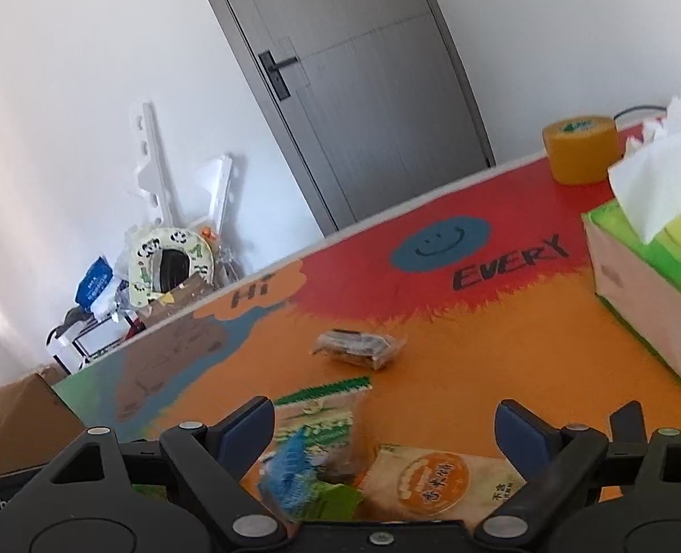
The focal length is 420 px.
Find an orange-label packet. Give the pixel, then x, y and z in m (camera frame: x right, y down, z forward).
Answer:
(436, 478), at (0.037, 0.080, 0.153)

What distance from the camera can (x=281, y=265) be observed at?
498 mm

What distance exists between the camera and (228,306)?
46.6 cm

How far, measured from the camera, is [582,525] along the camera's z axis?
48mm

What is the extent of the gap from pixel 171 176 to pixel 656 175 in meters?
1.883

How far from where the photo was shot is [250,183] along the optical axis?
1.812m

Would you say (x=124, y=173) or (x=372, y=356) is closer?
(x=372, y=356)

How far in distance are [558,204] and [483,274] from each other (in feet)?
0.377

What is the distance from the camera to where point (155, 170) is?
1675mm

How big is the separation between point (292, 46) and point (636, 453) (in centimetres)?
182.2

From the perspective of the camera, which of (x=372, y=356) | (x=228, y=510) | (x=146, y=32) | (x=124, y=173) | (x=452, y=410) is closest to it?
(x=228, y=510)

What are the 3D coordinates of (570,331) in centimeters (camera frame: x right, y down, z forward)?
(13.0, 3.0, 21.5)

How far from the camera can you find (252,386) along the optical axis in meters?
0.313

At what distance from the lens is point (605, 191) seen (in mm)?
323

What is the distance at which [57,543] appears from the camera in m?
0.043

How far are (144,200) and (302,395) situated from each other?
5.921 feet

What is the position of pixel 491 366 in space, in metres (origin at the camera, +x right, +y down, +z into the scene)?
(0.084, 0.050, 0.223)

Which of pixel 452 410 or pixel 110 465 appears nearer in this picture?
pixel 110 465
